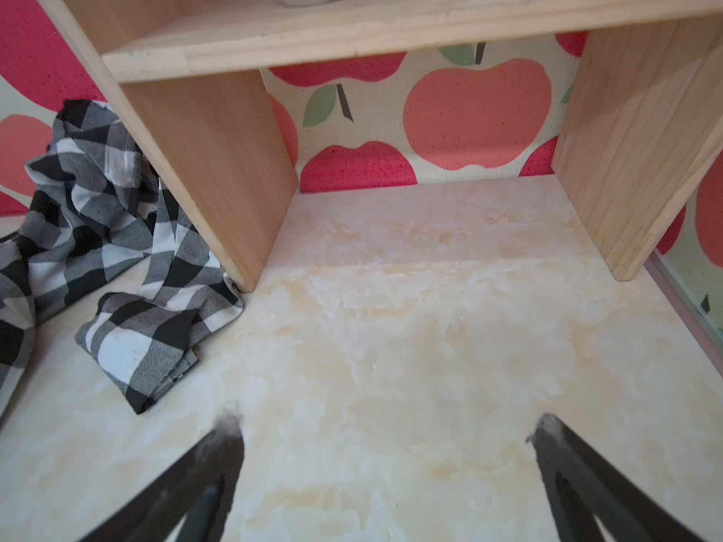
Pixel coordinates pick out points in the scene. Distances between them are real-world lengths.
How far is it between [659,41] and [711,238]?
204mm

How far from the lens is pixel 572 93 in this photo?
14.34 inches

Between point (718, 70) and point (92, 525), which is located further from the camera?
point (92, 525)

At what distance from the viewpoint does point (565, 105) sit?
1.265ft

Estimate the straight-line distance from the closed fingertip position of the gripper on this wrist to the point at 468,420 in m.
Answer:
0.165

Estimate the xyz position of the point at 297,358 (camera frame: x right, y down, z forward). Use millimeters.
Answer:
(-58, 75, 287)

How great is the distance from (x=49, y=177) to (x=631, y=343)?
59.7 cm

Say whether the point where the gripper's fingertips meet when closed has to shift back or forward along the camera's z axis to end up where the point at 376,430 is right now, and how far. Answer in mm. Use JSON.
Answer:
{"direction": "forward", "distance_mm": 140}

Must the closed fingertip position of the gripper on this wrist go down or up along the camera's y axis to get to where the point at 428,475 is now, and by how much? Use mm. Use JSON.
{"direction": "down", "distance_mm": 84}

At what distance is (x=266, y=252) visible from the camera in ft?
1.233

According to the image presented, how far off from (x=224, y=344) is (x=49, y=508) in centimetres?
14.9

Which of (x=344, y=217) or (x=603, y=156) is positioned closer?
(x=603, y=156)

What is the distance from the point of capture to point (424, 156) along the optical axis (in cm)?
44.8

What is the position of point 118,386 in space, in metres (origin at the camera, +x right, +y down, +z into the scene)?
(-0.210, 0.094, 0.280)

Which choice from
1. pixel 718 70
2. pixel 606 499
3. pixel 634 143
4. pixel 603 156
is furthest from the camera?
pixel 603 156

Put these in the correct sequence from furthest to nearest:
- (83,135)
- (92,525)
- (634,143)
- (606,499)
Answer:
(83,135) > (634,143) > (92,525) > (606,499)

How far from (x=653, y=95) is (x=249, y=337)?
1.352 feet

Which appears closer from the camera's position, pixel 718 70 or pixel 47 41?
pixel 718 70

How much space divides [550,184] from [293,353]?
15.37 inches

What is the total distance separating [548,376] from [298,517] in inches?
8.38

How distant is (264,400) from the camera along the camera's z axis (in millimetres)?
265

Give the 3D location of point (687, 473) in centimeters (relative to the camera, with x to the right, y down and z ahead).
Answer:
(21.7, 12.6, 18.9)

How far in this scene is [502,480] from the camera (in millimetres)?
203

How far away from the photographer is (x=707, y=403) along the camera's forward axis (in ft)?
0.694

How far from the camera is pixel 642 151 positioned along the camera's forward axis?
252 millimetres

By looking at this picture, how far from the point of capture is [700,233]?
0.307 meters

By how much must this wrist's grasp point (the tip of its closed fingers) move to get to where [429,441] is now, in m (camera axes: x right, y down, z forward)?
(0.044, 0.069, 0.129)
